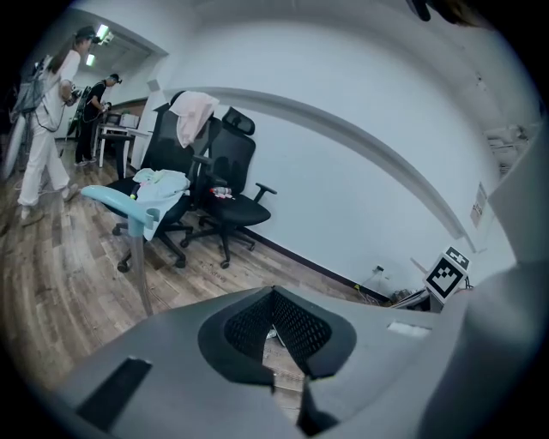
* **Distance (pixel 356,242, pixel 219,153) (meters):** 1.60
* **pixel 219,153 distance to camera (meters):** 0.96
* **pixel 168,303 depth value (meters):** 0.52
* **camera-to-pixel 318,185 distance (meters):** 1.21
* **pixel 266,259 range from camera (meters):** 1.28
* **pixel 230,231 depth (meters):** 1.19
